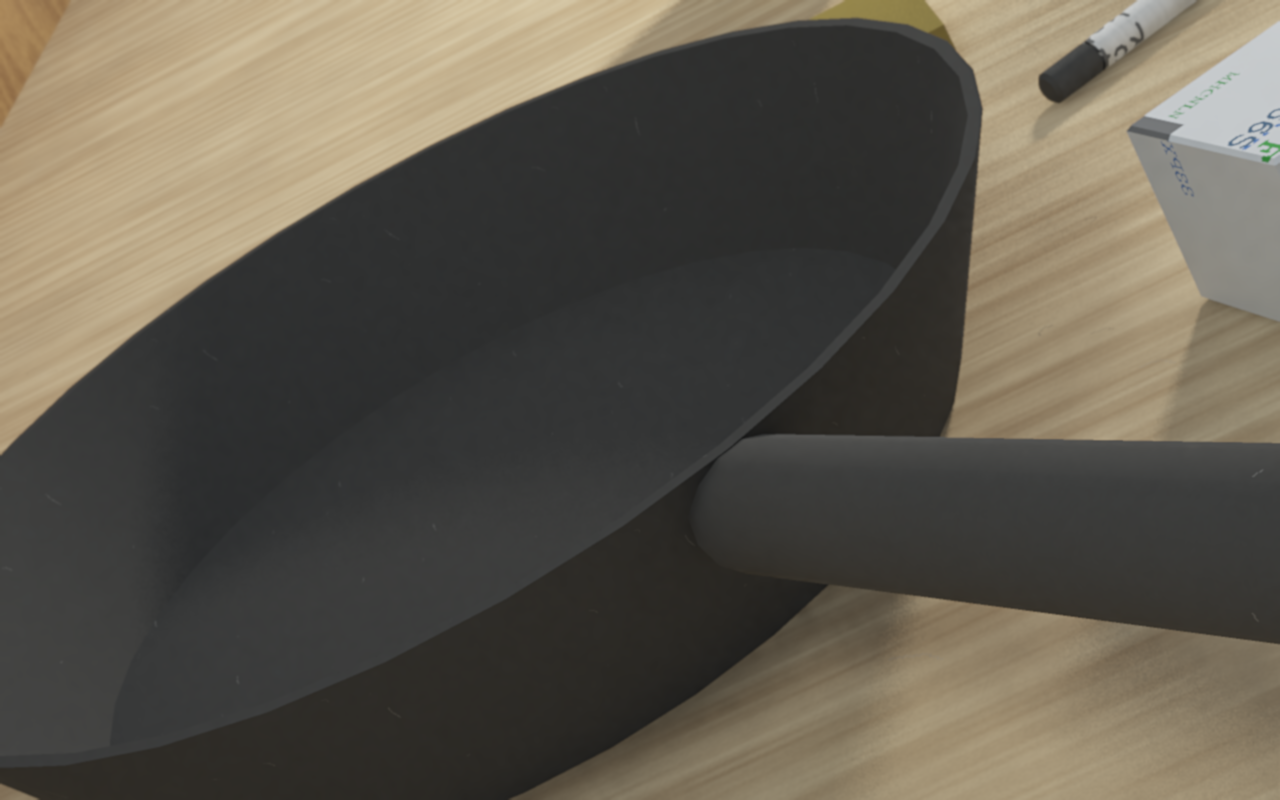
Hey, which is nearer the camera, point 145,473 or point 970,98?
Point 970,98

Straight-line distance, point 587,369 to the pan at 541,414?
0.6 in

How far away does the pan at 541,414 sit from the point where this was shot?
21.8 in

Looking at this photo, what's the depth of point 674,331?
21.9 in

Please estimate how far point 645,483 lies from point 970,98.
3.8 in

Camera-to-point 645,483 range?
19.7 in

